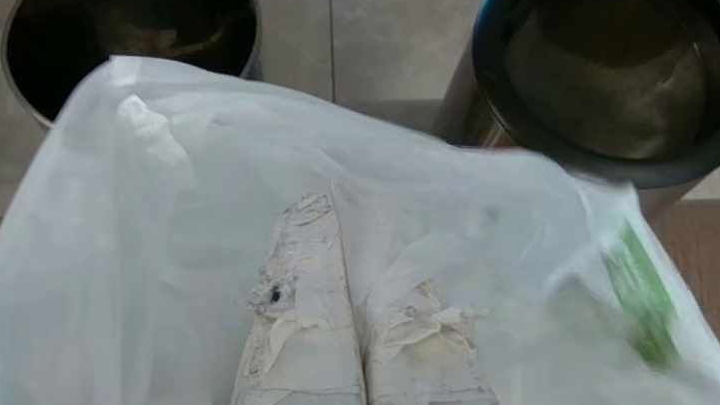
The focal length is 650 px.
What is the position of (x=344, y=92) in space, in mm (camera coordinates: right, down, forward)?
(-23, -140, 844)

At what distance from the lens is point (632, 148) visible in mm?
540

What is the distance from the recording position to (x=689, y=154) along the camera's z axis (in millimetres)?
468

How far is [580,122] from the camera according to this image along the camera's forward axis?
21.69 inches

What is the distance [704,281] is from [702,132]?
33.8 centimetres

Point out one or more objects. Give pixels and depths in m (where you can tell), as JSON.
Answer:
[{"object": "steel bin", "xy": [618, 60], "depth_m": 0.559}, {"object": "trash bag", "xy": [126, 289]}]

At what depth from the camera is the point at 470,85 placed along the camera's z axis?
0.514m

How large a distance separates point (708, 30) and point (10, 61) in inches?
21.18

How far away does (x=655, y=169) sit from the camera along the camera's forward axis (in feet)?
1.515

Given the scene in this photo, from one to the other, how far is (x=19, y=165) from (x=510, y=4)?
0.616 metres

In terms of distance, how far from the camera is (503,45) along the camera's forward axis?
0.502 m

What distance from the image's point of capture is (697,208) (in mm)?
815

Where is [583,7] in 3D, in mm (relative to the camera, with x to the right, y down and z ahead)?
(177, -156, 552)

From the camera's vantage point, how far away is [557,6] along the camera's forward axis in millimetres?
547
